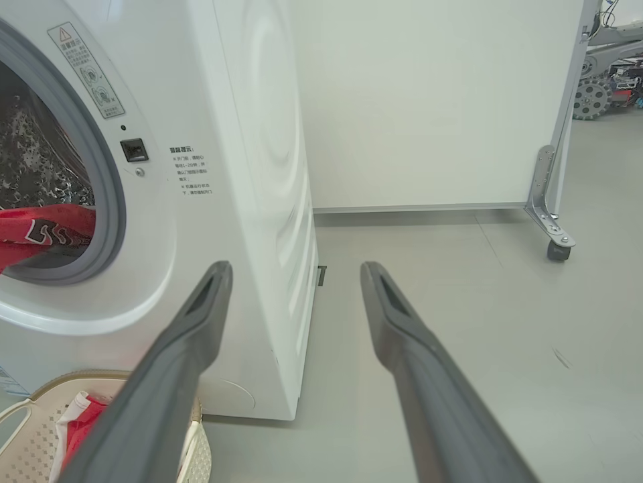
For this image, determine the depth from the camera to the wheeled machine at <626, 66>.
About 2.005 metres from the camera.

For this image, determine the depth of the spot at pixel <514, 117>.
About 0.865 metres from the camera.

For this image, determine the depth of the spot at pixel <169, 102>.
About 0.258 metres from the camera.

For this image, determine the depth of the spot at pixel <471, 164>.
About 0.928 metres from the camera.

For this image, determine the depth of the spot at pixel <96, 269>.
About 0.377 metres from the camera.

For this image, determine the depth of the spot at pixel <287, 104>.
About 0.543 metres from the camera.

